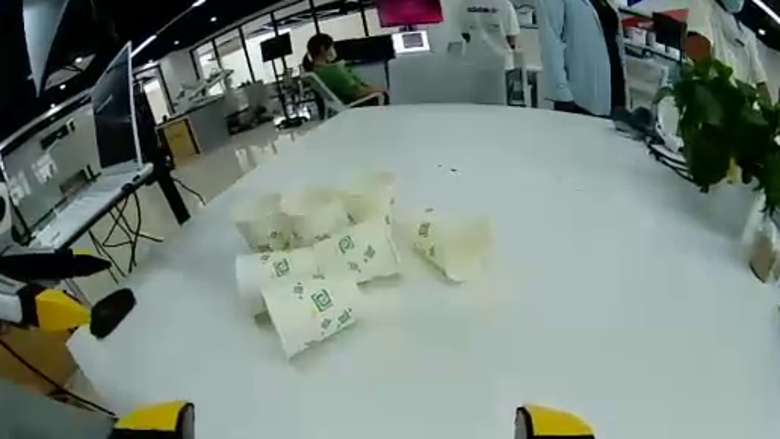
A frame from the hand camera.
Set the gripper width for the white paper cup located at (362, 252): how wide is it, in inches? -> 2.2 in
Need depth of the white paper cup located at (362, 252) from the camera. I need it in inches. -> 12.8 in
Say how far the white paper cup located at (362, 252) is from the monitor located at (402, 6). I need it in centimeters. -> 294.4 cm
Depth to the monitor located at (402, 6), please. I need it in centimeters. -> 222.0 cm
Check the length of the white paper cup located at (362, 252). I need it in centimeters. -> 7.8 cm
